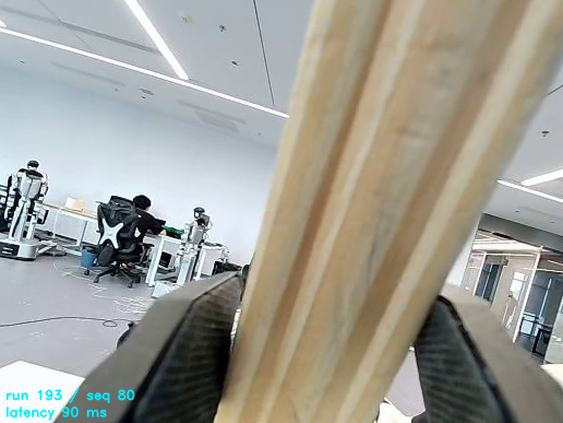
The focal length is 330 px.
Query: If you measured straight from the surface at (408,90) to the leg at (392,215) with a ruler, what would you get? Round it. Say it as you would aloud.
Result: two centimetres
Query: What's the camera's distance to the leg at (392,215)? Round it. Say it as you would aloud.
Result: seven centimetres
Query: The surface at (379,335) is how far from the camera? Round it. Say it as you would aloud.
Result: seven centimetres
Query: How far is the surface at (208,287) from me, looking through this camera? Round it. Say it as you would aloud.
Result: eight centimetres
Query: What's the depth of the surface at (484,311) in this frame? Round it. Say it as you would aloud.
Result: seven centimetres
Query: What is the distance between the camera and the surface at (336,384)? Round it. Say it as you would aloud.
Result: seven centimetres
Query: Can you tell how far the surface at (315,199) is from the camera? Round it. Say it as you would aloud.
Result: seven centimetres
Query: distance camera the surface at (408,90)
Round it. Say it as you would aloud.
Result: six centimetres
